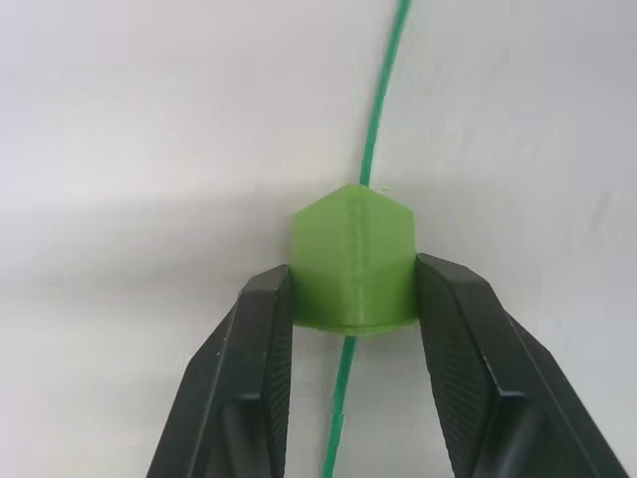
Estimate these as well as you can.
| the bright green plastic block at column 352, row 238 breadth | 29 millimeters |
